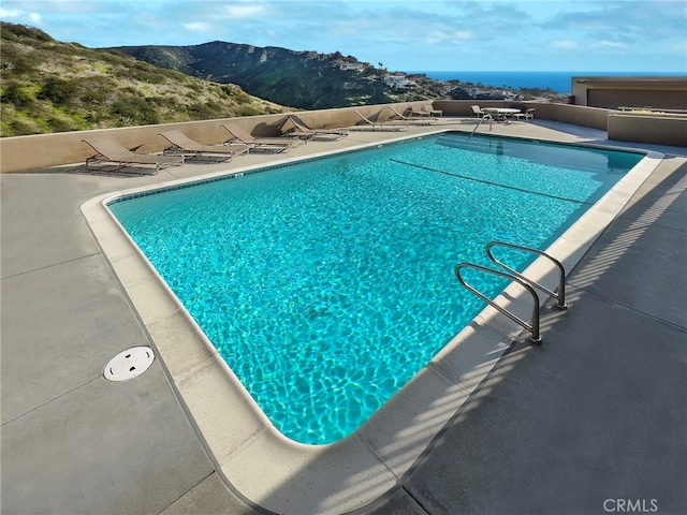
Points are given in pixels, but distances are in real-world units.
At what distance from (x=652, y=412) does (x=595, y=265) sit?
2433 millimetres

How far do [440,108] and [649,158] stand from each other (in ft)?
37.0

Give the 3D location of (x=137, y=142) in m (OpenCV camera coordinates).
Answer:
(-6.09, -3.42, 11.03)

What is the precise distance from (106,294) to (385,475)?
3772 mm

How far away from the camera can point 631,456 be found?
2.37 meters

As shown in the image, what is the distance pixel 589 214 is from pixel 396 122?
11444mm

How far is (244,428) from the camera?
8.91 ft

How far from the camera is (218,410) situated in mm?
2848

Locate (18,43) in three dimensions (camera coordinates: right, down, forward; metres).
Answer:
(-22.36, -14.74, 25.64)

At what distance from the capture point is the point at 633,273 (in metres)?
4.43

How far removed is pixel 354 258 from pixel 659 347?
376 cm

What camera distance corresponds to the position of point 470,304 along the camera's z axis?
4680 mm

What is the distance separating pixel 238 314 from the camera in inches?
180

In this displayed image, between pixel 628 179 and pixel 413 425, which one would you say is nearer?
pixel 413 425

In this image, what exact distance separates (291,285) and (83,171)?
8210 mm

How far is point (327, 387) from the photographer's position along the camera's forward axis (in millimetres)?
3543

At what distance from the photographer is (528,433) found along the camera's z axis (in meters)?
2.53

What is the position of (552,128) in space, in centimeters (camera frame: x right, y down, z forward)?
(846, -524, 1509)

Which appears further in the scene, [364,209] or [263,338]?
[364,209]

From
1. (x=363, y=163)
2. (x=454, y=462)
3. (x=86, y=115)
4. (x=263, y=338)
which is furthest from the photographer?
(x=86, y=115)

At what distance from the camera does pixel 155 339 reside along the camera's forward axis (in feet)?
11.8

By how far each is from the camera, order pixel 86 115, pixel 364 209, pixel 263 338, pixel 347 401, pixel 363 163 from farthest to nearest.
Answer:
pixel 86 115 → pixel 363 163 → pixel 364 209 → pixel 263 338 → pixel 347 401

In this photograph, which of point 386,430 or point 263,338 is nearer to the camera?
point 386,430
